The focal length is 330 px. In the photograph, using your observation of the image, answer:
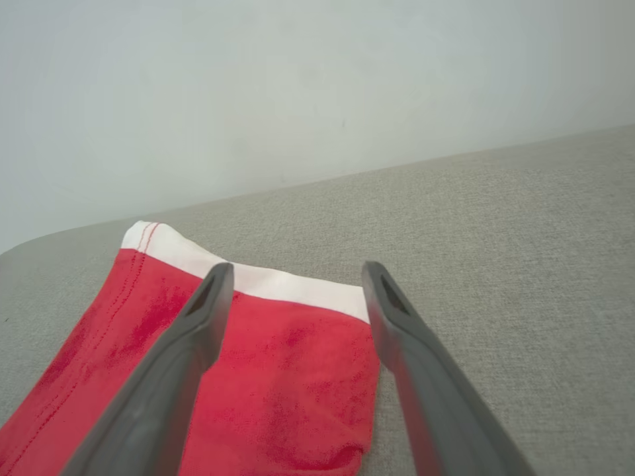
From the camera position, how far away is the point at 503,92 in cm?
39.9

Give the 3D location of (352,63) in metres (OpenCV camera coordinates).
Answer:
(0.042, -0.212, 0.406)

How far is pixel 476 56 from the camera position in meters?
0.382

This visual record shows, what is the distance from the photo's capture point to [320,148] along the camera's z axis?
1.569 feet

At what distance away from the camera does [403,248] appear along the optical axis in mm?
219

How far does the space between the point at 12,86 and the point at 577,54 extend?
778mm

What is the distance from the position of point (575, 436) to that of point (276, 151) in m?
0.457

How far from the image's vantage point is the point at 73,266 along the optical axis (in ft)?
1.108

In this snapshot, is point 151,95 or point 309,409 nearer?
point 309,409

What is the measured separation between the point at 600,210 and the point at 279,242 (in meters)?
0.218

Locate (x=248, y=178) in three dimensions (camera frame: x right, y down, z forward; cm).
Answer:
(-11.2, -9.6, 52.7)

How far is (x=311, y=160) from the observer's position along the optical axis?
49.2 centimetres

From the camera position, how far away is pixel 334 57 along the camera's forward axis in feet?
1.329

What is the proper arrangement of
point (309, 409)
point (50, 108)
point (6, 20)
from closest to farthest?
1. point (309, 409)
2. point (6, 20)
3. point (50, 108)

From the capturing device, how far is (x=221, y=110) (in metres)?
0.466

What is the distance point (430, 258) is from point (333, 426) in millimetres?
117

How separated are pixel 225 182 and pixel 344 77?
0.812 ft

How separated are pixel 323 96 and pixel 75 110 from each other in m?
0.390

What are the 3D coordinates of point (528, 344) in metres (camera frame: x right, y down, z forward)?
(0.099, 0.050, 0.148)

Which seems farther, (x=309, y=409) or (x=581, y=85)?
(x=581, y=85)

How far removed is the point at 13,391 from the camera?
21.2cm

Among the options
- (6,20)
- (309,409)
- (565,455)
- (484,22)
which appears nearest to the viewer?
(565,455)

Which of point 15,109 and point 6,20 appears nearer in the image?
point 6,20
